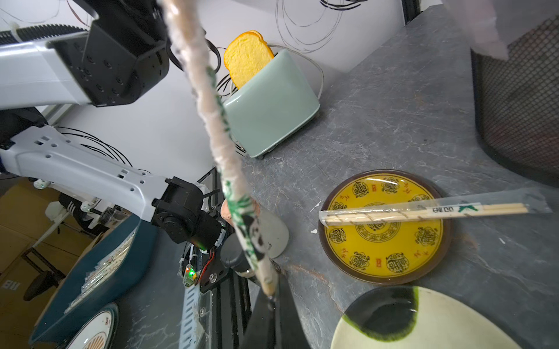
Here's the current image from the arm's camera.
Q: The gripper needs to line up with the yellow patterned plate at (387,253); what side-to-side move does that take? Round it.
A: 13 cm right
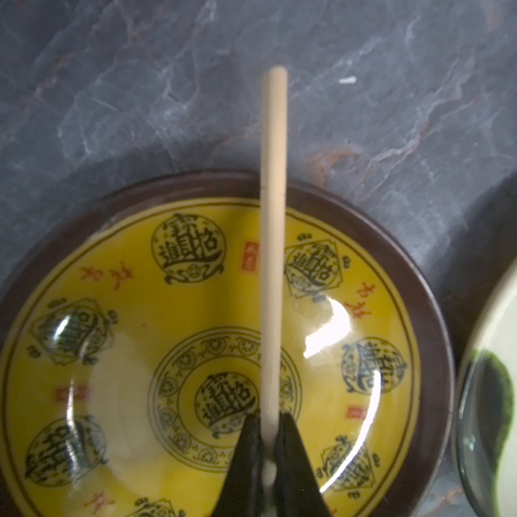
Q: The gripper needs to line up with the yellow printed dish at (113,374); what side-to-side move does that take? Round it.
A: 5 cm left
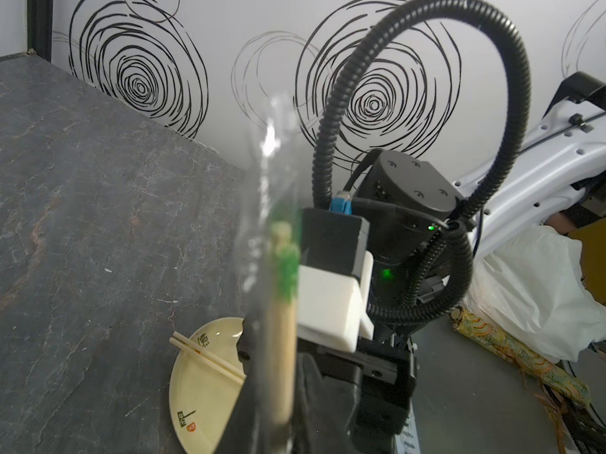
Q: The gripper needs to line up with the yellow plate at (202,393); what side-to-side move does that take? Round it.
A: 8 cm left
